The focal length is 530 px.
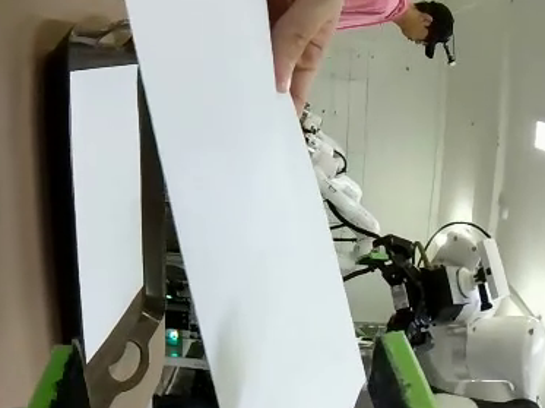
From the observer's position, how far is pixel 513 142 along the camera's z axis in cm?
329.9

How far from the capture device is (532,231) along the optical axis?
303.0cm

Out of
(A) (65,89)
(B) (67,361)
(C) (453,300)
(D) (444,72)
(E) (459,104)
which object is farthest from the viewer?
(D) (444,72)

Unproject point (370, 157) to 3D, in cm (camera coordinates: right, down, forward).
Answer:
(97.9, -45.6, 518.4)

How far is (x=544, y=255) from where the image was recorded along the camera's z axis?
286.2 centimetres

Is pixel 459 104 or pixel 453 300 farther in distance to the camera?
pixel 459 104

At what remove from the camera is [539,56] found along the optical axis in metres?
2.803

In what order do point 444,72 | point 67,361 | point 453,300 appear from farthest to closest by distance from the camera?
point 444,72 > point 453,300 > point 67,361

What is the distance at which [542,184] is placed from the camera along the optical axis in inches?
113.30

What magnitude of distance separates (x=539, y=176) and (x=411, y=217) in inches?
92.70

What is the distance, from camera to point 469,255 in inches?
25.59

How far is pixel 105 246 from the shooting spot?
1.845ft

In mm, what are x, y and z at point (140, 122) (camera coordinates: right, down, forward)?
(-167, -105, 655)

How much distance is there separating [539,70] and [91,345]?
3.072 m

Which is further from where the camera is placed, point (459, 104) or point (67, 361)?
point (459, 104)

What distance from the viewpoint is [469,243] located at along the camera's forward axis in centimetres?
65.4

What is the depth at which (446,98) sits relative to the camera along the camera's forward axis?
4.797 m

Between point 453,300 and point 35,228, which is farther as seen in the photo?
point 453,300

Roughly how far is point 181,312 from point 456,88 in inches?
129.06

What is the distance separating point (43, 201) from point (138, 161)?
240 millimetres

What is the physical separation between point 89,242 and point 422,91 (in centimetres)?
490.8

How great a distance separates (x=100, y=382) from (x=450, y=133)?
458.0 centimetres

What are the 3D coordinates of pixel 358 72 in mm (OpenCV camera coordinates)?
(867, -1278, 5051)
